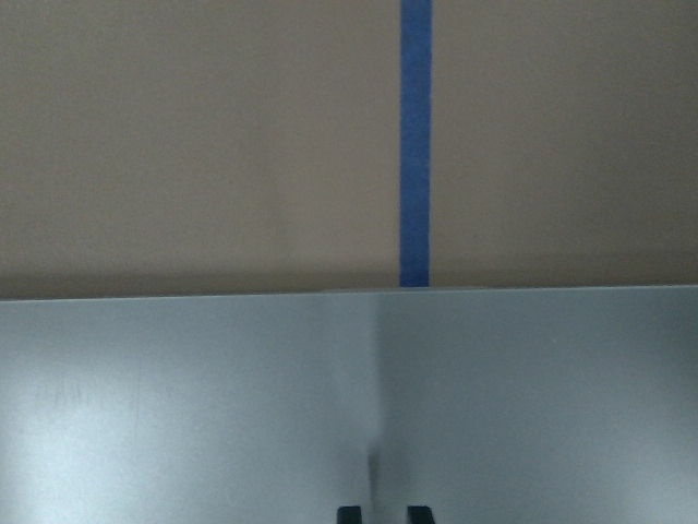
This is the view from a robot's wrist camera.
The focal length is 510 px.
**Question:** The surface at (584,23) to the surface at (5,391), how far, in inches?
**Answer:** 8.7 inches

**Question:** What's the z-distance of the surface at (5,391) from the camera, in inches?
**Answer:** 6.5 inches

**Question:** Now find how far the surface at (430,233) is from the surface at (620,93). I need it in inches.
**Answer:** 3.0 inches

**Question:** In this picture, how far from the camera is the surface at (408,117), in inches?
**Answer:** 6.5 inches

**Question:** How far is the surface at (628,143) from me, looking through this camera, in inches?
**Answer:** 6.6 inches

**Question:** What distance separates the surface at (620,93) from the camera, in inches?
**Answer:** 6.5 inches

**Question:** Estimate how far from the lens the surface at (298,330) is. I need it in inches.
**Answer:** 6.5 inches

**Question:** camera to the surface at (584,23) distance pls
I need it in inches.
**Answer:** 6.4 inches

